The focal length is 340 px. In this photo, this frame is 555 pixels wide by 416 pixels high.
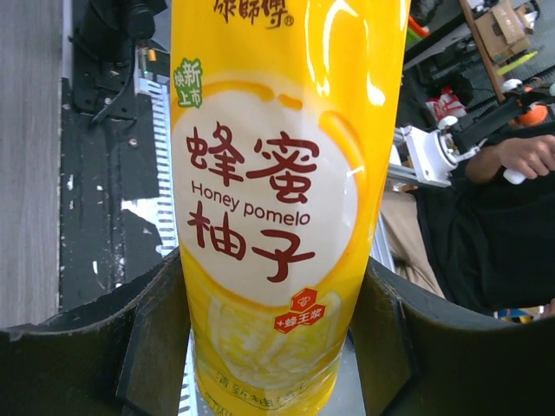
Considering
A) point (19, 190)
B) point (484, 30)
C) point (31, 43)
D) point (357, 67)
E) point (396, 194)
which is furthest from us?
point (484, 30)

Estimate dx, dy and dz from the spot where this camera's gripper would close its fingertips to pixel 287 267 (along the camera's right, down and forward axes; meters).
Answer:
(0.006, -0.003, -0.057)

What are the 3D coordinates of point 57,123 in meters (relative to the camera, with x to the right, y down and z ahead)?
(-0.242, -0.095, 0.369)

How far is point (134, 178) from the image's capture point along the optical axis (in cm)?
40.6

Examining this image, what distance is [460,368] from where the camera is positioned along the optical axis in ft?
0.183

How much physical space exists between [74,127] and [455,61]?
4118mm

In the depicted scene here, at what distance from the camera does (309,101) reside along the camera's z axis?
0.073 meters

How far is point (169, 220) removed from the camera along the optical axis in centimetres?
41.7

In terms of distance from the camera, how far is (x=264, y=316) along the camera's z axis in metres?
0.102

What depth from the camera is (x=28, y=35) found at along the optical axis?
380 millimetres

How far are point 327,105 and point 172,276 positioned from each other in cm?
6.9

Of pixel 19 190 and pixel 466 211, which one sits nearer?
pixel 19 190

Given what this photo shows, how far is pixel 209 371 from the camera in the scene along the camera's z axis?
0.127 m

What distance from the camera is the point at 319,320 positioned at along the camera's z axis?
0.348 feet

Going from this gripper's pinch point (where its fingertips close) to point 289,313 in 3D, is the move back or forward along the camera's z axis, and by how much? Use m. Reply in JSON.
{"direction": "back", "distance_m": 0.048}

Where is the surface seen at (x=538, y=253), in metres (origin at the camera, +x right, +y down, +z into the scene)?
(0.602, 0.101, 0.778)

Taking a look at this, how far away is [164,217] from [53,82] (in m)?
0.195

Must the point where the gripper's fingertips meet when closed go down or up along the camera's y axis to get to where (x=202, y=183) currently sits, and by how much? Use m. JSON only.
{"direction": "up", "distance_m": 0.025}

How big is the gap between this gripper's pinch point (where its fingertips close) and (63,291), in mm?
274

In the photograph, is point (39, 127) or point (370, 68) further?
point (39, 127)

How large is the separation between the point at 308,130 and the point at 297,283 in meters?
0.043

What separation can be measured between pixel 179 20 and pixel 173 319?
83mm

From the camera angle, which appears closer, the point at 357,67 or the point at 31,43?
the point at 357,67

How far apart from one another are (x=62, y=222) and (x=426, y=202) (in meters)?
0.823

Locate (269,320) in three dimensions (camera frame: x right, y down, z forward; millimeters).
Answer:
(-3, 33, 102)

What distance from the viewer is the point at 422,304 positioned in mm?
82

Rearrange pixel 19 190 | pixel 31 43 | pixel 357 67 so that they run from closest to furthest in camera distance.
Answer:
pixel 357 67 < pixel 19 190 < pixel 31 43
